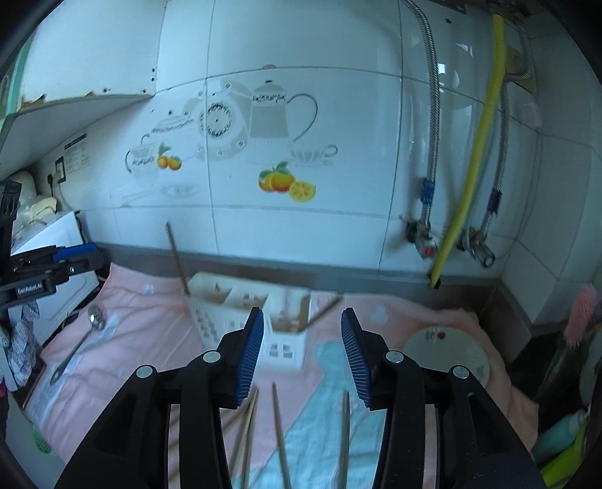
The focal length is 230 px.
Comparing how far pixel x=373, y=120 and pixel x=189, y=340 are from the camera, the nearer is pixel x=373, y=120.
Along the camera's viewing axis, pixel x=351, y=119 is 0.31 m out.
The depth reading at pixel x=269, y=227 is 0.43 m.
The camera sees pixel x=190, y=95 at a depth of 0.31 m.
